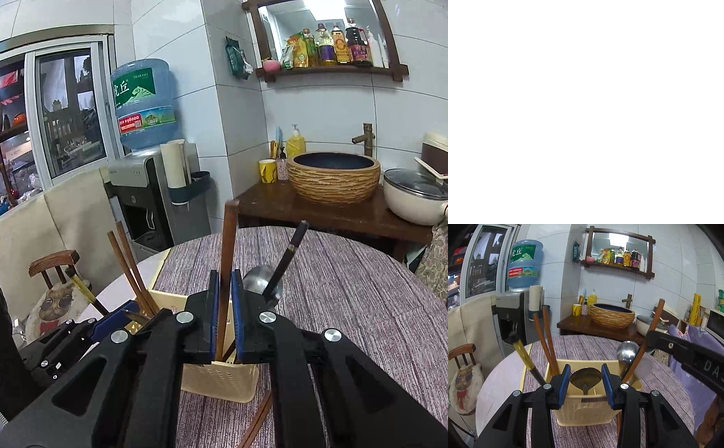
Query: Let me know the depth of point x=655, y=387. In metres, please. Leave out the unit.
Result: 0.303
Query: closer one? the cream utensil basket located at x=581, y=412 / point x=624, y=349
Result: cream utensil basket located at x=581, y=412
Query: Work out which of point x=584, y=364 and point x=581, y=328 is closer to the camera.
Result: point x=584, y=364
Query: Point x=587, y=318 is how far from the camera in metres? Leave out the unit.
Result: 0.944
